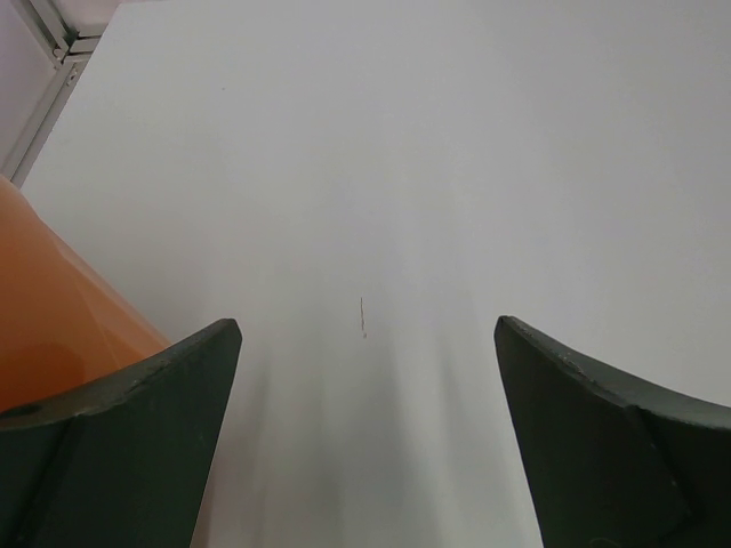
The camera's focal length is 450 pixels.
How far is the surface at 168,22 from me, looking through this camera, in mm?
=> roughly 437 mm
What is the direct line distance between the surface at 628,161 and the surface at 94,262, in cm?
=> roughly 35.9 cm
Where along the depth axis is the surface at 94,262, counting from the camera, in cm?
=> roughly 28.1 cm
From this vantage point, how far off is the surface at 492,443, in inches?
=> roughly 8.2 in
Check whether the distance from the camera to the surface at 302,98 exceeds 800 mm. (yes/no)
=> no
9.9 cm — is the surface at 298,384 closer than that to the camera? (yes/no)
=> no
